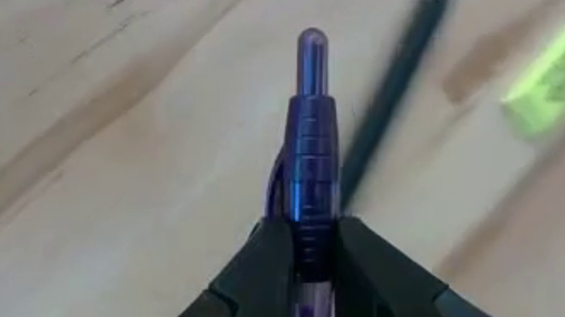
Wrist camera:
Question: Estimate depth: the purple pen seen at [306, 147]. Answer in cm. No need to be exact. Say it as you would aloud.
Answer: Ten centimetres

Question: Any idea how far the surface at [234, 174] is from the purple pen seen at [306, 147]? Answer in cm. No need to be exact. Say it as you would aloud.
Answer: Eight centimetres

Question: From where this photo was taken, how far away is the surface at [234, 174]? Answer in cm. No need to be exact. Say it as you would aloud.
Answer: Eighteen centimetres

